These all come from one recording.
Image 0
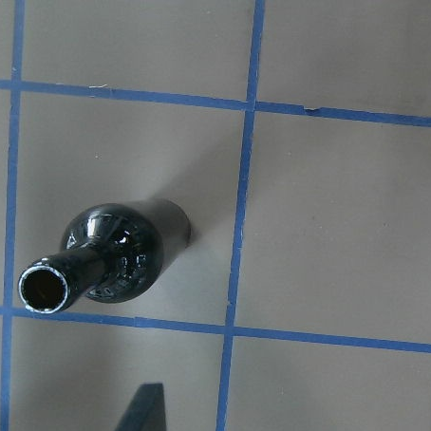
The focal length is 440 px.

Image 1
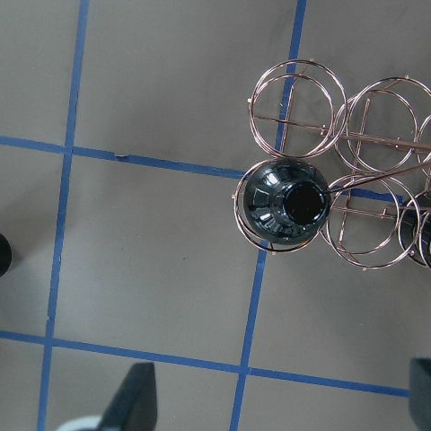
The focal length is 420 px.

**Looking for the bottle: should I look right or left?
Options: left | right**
right

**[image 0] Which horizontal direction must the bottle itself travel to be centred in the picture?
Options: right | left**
right

